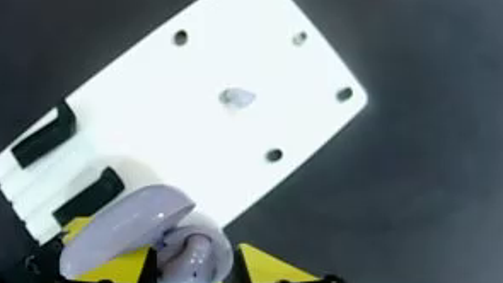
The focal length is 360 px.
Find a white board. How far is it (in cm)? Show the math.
Position in the image: (234, 92)
Edges: (120, 57), (238, 216)
Size in the image = sqrt((238 - 120)^2 + (216 - 57)^2) = 198 px
Physical size: about 15.8 cm
Depth = focal length * physical size / size in the image = 360 * 15.8 / 198 = 28.7 cm
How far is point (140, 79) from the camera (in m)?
0.28
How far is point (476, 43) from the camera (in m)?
0.31
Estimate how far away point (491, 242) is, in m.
0.28
